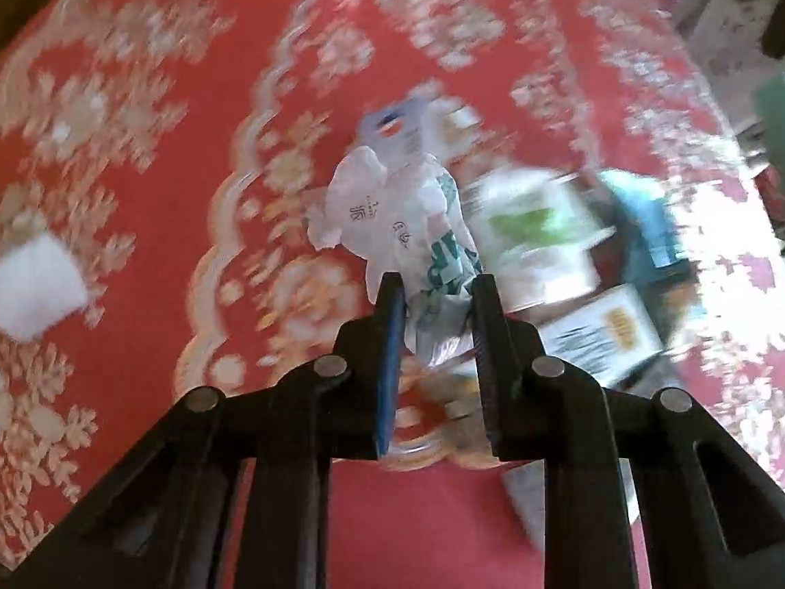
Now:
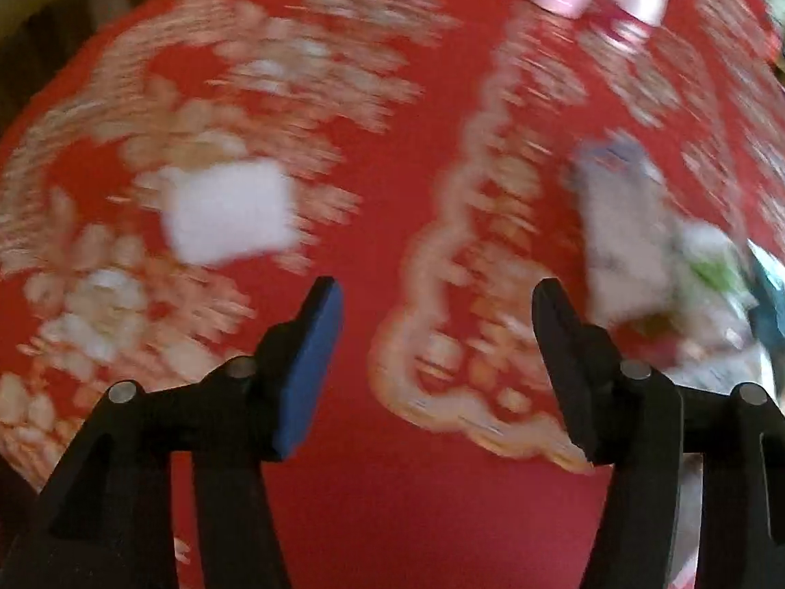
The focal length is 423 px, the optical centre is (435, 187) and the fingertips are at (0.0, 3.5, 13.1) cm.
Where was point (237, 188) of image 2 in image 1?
[22, 268]
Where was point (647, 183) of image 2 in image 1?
[428, 138]
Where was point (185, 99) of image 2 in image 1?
[1, 189]
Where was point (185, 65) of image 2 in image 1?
out of view
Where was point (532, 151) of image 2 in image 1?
[310, 138]
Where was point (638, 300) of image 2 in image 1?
[419, 273]
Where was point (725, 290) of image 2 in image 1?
[551, 242]
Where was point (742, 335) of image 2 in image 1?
[585, 287]
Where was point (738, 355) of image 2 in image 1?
[581, 310]
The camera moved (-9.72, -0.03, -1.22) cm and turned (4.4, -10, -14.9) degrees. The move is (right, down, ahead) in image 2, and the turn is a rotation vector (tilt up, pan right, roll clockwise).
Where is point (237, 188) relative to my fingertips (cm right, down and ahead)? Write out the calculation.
Match in image 1: (22, 268)
Lens distortion: too large to triangulate
Depth ~ 22.0 cm
Right of the camera ~ -11.2 cm
Down from the camera ~ 0.1 cm
Offset = (right, down, depth) - fingertips = (-11.2, 0.1, 22.0) - (0.0, 3.5, 13.1) = (-11.2, -3.4, 8.9) cm
Is that point where the fingertips would close? no
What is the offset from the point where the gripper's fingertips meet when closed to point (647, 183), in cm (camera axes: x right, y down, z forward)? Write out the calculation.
Match in image 1: (428, 138)
Lens distortion: too large to triangulate
Depth ~ 26.4 cm
Right of the camera ~ 14.5 cm
Down from the camera ~ -0.3 cm
Offset = (right, down, depth) - fingertips = (14.5, -0.3, 26.4) - (0.0, 3.5, 13.1) = (14.5, -3.8, 13.3) cm
Is that point where the fingertips would close? no
